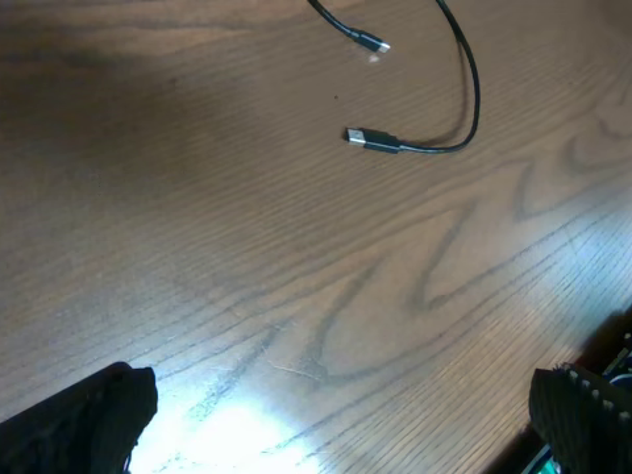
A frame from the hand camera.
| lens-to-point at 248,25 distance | 0.29 m |
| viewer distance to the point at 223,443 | 0.26 m |
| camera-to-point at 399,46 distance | 0.34 m |
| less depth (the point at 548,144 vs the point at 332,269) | the point at 332,269 |
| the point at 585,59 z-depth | 0.44 m |
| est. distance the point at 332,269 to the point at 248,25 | 0.17 m |
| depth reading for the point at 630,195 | 0.45 m |
